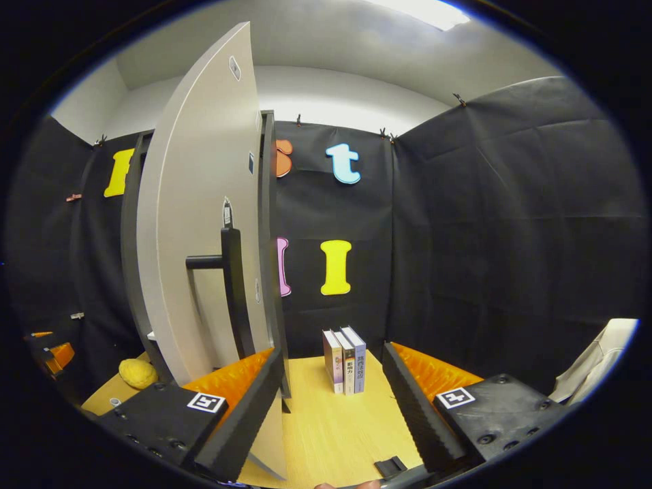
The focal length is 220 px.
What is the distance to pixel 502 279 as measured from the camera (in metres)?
0.55

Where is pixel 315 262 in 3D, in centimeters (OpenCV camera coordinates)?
(-4.6, 9.2, 97.5)

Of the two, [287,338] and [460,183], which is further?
[287,338]

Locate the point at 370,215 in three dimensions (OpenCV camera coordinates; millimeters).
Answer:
(222, -163, 1056)

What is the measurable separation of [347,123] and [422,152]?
474mm

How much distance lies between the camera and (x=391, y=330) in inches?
41.49

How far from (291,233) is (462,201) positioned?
2.393ft

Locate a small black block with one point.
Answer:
[390,467]

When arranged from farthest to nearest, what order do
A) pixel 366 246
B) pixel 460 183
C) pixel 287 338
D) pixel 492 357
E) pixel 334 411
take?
pixel 366 246 → pixel 287 338 → pixel 460 183 → pixel 492 357 → pixel 334 411

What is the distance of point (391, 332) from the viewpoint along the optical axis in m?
1.05

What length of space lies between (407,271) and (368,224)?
324 mm

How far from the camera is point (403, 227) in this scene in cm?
103.1

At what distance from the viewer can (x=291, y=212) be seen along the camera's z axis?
942mm

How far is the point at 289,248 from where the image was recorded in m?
0.94

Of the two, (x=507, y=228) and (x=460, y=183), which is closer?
(x=507, y=228)

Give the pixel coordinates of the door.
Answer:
[199,210]

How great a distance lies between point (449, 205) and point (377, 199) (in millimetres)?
387

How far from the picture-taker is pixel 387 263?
3.535ft

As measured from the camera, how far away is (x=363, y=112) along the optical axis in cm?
110.6
